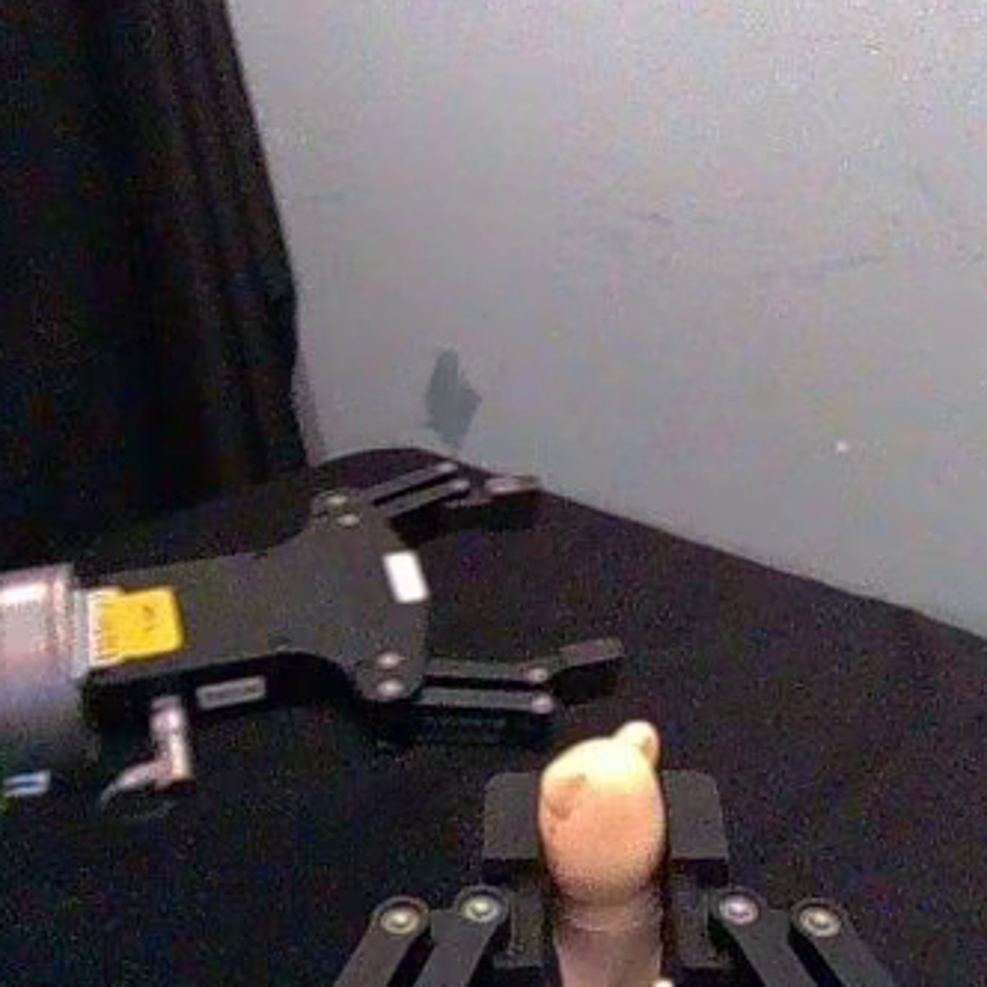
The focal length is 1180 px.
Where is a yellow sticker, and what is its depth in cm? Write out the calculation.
Position in the image: (132, 622)
Edges: (93, 627), (179, 627)
Span in pixels = 179 - 93 = 86 px
Real span: about 2.4 cm
Distance = focal length * real span / span in pixels = 1180 * 2.4 / 86 = 32.9 cm
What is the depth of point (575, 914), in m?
0.147
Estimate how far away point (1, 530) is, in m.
0.929
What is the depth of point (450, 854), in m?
0.447
